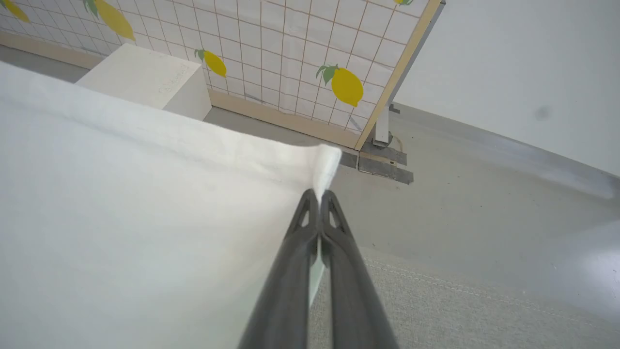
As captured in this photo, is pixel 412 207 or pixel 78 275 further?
pixel 412 207

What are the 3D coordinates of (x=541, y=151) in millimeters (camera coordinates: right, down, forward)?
(791, -77, 782)

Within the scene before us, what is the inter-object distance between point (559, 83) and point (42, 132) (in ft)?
3.201

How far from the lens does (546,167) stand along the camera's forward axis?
0.803 m

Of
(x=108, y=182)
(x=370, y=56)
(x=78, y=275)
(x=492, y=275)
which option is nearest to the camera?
(x=78, y=275)

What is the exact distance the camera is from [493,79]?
62.7 centimetres

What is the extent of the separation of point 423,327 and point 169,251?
0.644 ft

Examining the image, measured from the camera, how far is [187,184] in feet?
0.557

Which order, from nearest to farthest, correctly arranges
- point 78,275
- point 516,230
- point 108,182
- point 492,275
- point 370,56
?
point 78,275
point 108,182
point 370,56
point 492,275
point 516,230

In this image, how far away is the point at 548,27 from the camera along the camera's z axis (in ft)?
1.646

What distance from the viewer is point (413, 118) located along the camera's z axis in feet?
2.614

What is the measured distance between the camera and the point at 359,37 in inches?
17.85

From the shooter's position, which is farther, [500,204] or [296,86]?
[500,204]

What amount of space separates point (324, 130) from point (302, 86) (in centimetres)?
14.5

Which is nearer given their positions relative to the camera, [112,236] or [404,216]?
[112,236]

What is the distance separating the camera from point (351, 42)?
1.529 ft

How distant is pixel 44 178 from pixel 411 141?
0.810 meters

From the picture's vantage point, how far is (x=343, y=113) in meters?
0.615

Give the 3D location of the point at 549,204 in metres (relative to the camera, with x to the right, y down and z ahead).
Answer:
(0.757, 0.097, 0.719)

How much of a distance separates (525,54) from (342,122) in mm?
476

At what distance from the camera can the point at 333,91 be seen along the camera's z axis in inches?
22.39

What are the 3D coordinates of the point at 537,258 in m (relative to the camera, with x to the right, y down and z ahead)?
(0.610, 0.225, 0.609)

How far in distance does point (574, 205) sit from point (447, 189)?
18.74 inches
